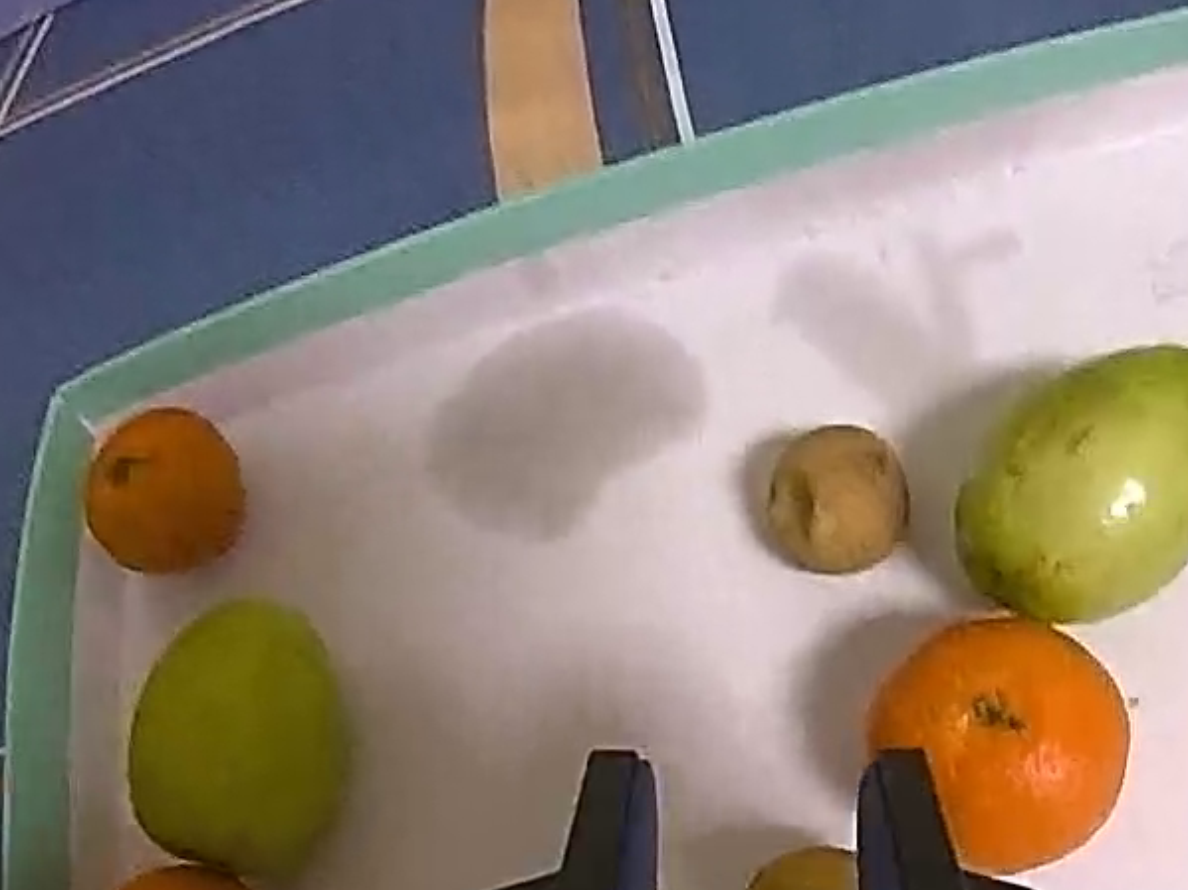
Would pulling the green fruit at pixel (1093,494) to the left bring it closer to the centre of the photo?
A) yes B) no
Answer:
A)
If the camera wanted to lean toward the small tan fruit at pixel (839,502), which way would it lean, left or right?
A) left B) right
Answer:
B)
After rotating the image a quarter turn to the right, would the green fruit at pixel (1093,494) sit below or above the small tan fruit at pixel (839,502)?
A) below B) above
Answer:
A)
